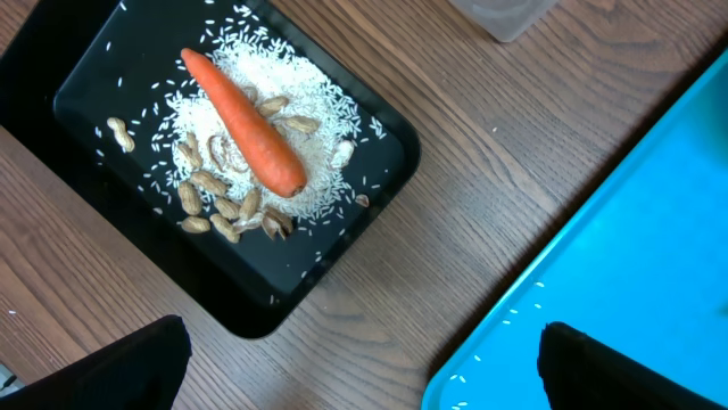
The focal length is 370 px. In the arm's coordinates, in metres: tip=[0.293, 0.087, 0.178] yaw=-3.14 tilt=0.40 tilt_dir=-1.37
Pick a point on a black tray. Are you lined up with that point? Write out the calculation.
Black tray: at (61, 95)
Spot straight below the gripper: (385, 237)
Offset right in the image ~ -0.256 m
Offset up in the image ~ 0.106 m
Image right, in the arm's axes = (cos(yaw), sin(yaw)) = (cos(-3.14), sin(-3.14)) = (-1.000, -0.002)
Image up, in the arm's axes = (-sin(yaw), cos(yaw)) = (0.002, -1.000)
Move = offset right * image right + offset up * image up = -0.256 * (-1.000, -0.002) + 0.106 * (0.002, -1.000) = (0.256, -0.105) m
New position = tip + move = (0.293, 0.087) + (0.256, -0.105) = (0.549, -0.018) m
Length of the move = sqrt(0.256**2 + (-0.105)**2) = 0.277 m
Lined up (within 0.02 m)? 0.277 >= 0.02, so no
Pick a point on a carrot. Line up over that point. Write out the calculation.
Carrot: at (276, 166)
Spot straight below the gripper: (385, 237)
Offset right in the image ~ -0.069 m
Offset up in the image ~ 0.049 m
Image right, in the arm's axes = (cos(yaw), sin(yaw)) = (cos(-3.14), sin(-3.14)) = (-1.000, -0.002)
Image up, in the arm's axes = (-sin(yaw), cos(yaw)) = (0.002, -1.000)
Move = offset right * image right + offset up * image up = -0.069 * (-1.000, -0.002) + 0.049 * (0.002, -1.000) = (0.069, -0.049) m
New position = tip + move = (0.293, 0.087) + (0.069, -0.049) = (0.362, 0.038) m
Length of the move = sqrt(0.069**2 + (-0.049)**2) = 0.085 m
Already lined up (within 0.02 m)? 0.085 >= 0.02, so no
